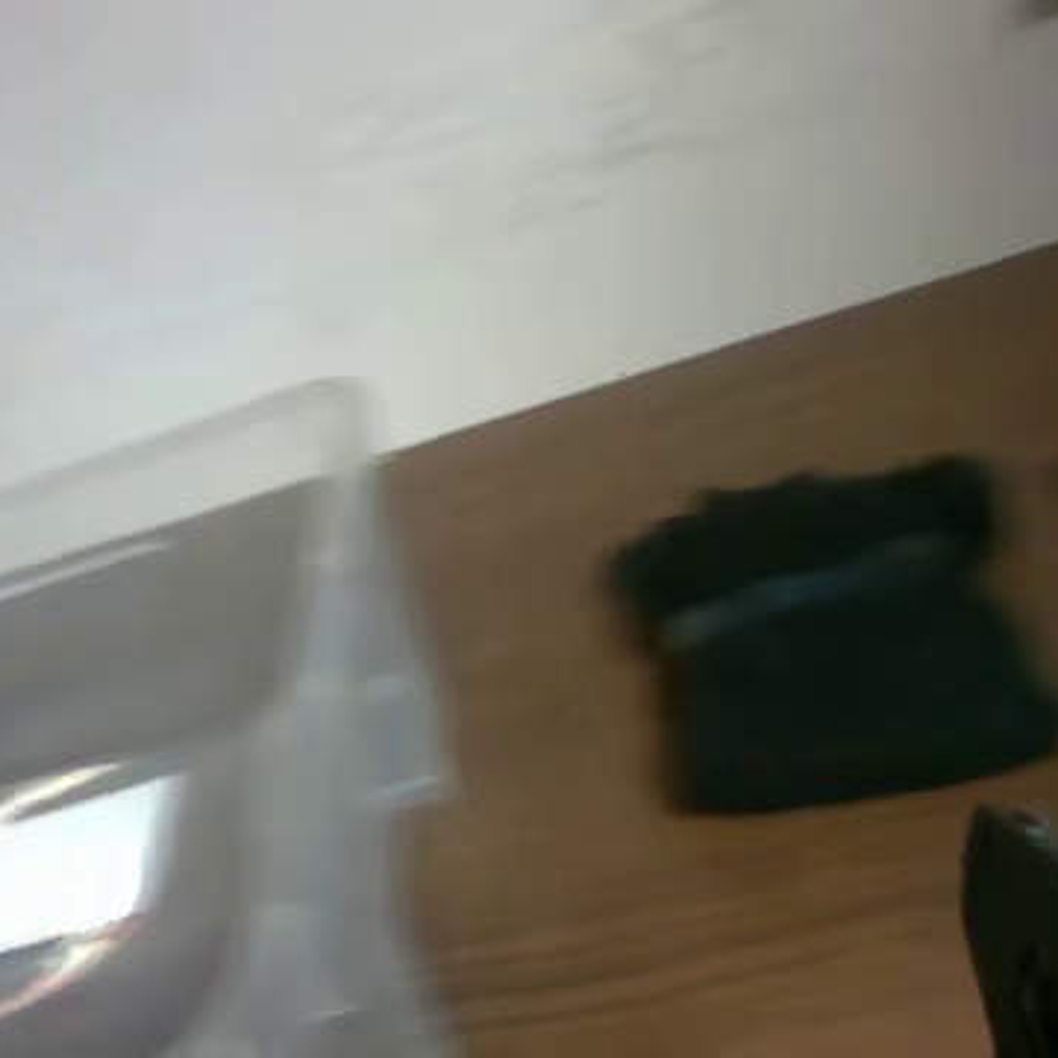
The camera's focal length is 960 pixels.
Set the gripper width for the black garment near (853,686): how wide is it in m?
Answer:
Approximately 0.105 m
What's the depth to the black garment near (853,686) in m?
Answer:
Approximately 0.287 m
